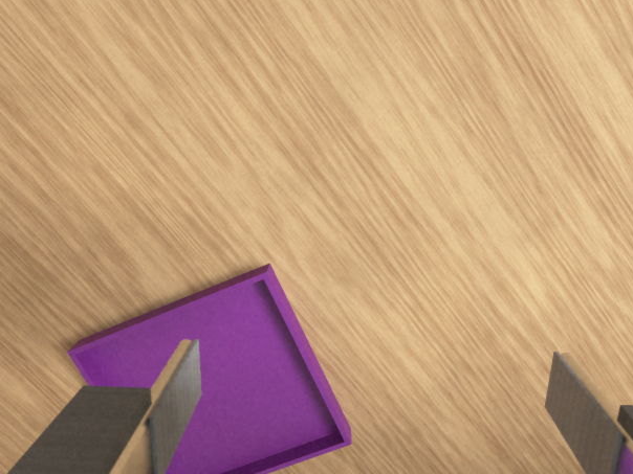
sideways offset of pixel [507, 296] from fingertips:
right by 9.0 centimeters
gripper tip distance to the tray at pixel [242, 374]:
19.7 centimeters
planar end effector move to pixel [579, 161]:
right by 12.2 centimeters and up by 3.2 centimeters
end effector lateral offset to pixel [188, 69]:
left by 9.1 centimeters
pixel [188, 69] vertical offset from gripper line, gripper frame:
up by 8.0 centimeters
